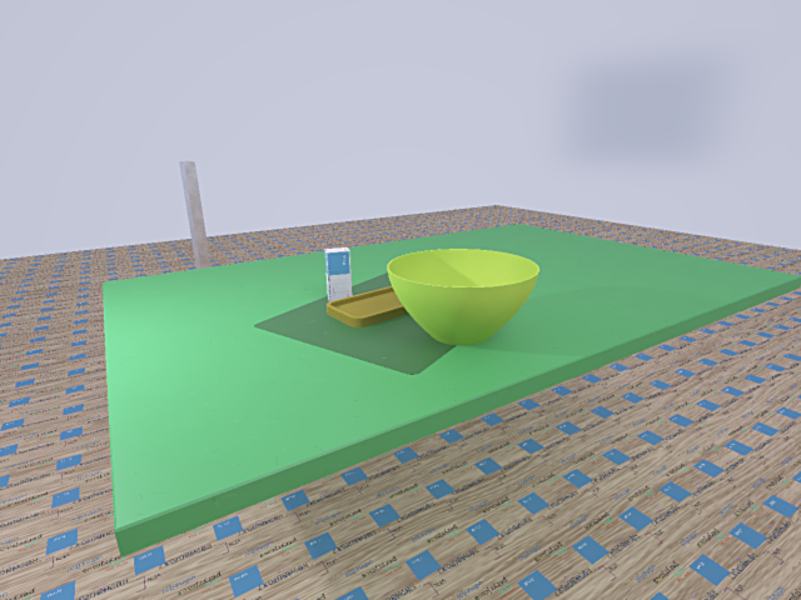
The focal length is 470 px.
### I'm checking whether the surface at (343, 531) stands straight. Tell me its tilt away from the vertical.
90°

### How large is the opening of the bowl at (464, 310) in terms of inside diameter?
22.3 cm

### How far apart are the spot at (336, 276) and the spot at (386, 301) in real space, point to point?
10.6 cm

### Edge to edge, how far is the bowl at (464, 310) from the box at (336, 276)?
13.9 cm

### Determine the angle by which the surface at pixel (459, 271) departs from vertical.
25°

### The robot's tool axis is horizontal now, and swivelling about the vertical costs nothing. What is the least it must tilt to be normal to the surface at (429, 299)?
18°

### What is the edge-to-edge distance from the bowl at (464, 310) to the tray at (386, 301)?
4.9 cm

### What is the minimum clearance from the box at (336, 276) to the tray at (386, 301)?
1.5 cm

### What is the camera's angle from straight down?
71°

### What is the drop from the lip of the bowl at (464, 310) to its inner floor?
11.0 cm

